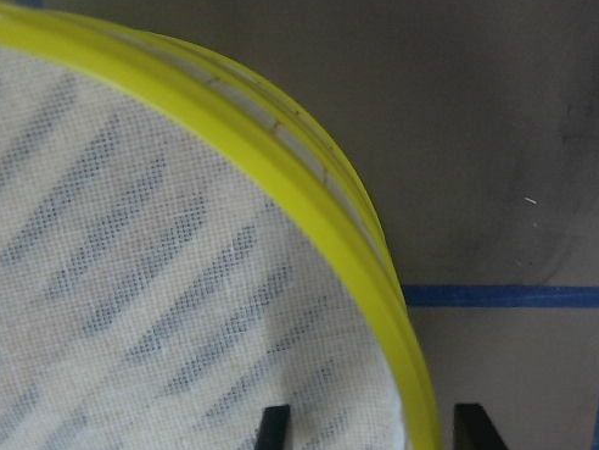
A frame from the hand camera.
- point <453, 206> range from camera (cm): 23
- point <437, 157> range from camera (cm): 22
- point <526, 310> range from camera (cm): 24
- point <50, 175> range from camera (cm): 14
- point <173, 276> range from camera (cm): 15
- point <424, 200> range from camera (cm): 23
